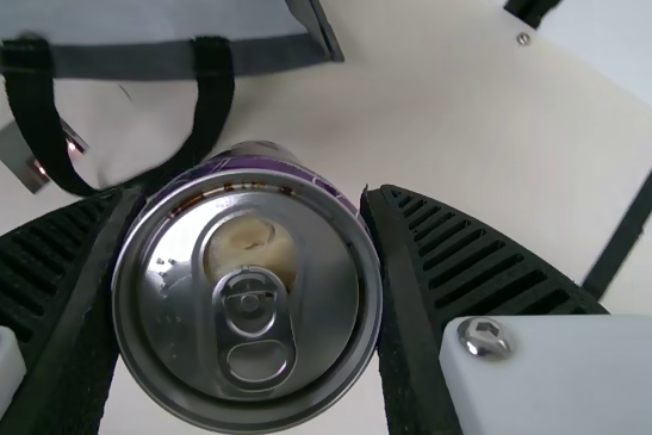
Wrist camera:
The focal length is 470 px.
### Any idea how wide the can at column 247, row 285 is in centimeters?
5.5cm

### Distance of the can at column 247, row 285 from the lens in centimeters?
9.1cm

